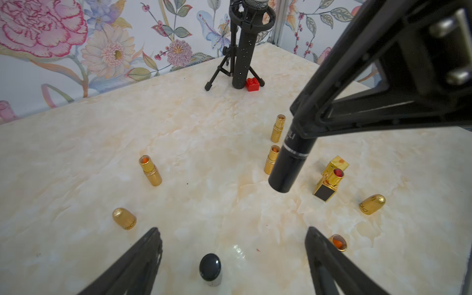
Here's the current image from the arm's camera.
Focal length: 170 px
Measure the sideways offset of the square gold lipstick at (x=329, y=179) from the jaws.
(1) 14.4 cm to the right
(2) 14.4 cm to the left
1
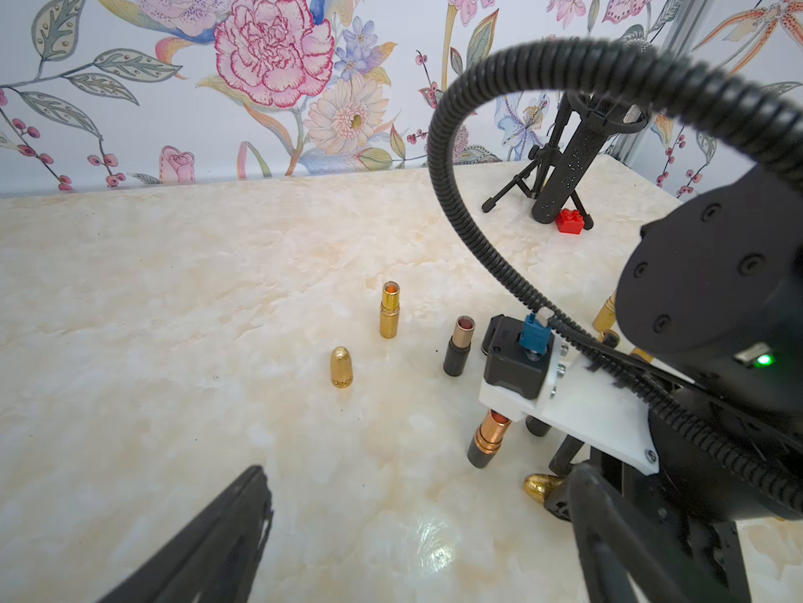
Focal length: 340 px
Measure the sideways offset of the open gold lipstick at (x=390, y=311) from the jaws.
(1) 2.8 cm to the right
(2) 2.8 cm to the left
2
